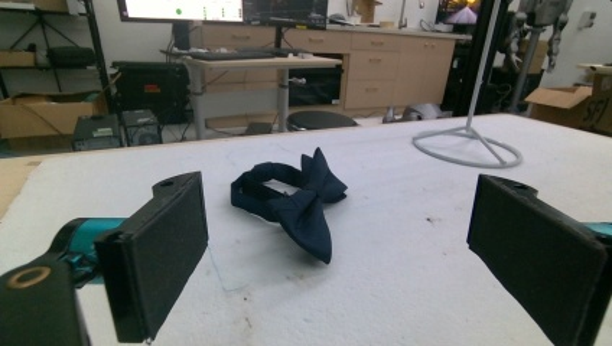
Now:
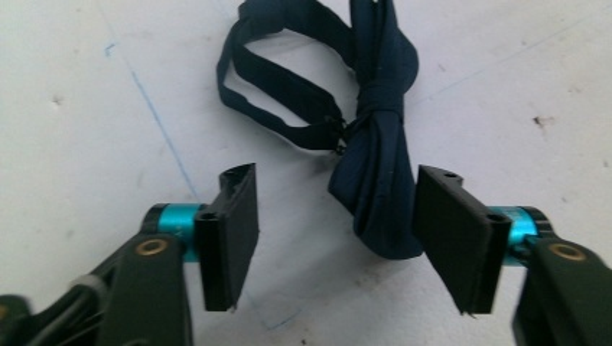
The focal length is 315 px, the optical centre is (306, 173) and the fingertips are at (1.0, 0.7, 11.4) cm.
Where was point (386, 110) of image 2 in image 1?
[308, 190]
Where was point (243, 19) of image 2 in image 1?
[250, 170]
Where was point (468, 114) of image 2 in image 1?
[380, 215]
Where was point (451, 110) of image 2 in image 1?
[368, 213]
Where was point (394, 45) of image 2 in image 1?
[320, 171]
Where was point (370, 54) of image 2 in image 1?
[308, 176]
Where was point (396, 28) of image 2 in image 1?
[324, 165]
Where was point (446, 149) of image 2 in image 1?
[362, 228]
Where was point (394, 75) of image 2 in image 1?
[318, 180]
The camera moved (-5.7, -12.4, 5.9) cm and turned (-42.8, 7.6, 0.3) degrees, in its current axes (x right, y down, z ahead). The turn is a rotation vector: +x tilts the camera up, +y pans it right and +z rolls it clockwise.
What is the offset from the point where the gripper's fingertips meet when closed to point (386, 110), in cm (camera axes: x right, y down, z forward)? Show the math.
Match in image 1: (308, 190)
Lens distortion: small
Corrected for the turn = (308, 190) rotated by (42.8, -7.6, -0.3) degrees = (257, -90)
Shift in y = -90 − 110 = -200 px
Pixels from centre = -90 − 173 = -263 px
Depth = (focal length × move down − pixels from centre × move ahead) / shift = (315 × (-12.4) − (-263) × 5.9) / (-200) = (-3906 − (-1551.7)) / (-200) = -2354.3 / (-200) = 11.8 cm
Right of the camera = (x − centre x) × depth / focal length = (386 − 306) × 11.8 / 315 = 3.0 cm
Down from the camera = (y − centre y) × depth / focal length = (110 − 173) × 11.8 / 315 = -2.4 cm
From the fingertips = (right, down, depth) − fingertips = (3.0, -2.4, 11.8) − (1.0, 0.7, 11.4) = (2.0, -3.1, 0.4) cm
Is that point where the fingertips would close? no
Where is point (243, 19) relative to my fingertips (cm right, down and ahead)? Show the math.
Match in image 1: (250, 170)
Lens distortion: small
Corrected for the turn = (250, 170) rotated by (42.8, -7.6, -0.3) degrees = (172, -131)
Shift in y = -131 − 19 = -150 px
Pixels from centre = -131 − 173 = -304 px
Depth = (focal length × move down − pixels from centre × move ahead) / shift = (315 × (-12.4) − (-304) × 5.9) / (-150) = (-3906 − (-1793.6)) / (-150) = -2112.4 / (-150) = 14.1 cm
Right of the camera = (x − centre x) × depth / focal length = (243 − 306) × 14.1 / 315 = -2.8 cm
Down from the camera = (y − centre y) × depth / focal length = (19 − 173) × 14.1 / 315 = -6.9 cm
From the fingertips = (right, down, depth) − fingertips = (-2.8, -6.9, 14.1) − (1.0, 0.7, 11.4) = (-3.8, -7.6, 2.7) cm
Is that point where the fingertips would close? no
